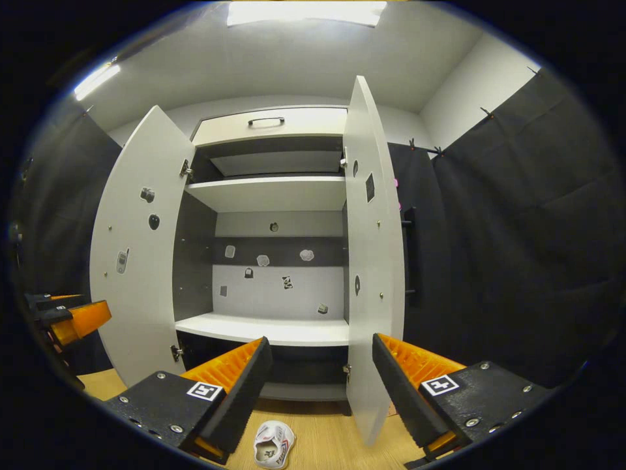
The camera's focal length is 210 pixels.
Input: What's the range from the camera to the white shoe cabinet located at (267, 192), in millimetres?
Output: roughly 626 mm
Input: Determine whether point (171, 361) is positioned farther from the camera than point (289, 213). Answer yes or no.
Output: no
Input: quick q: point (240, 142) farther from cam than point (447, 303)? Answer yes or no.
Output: no
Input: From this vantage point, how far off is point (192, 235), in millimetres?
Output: roughly 590 mm
